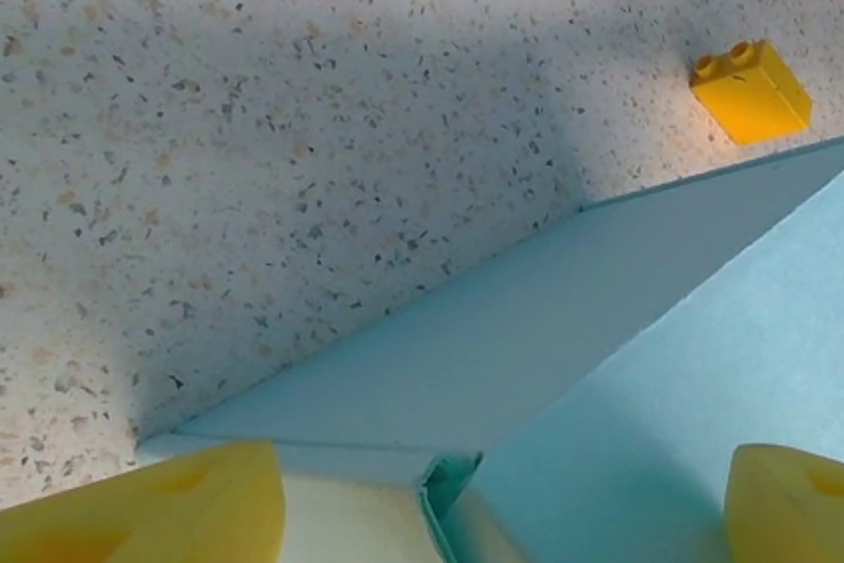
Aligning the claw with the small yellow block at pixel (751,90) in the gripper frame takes 9.6 centimetres right and 2.7 centimetres down.
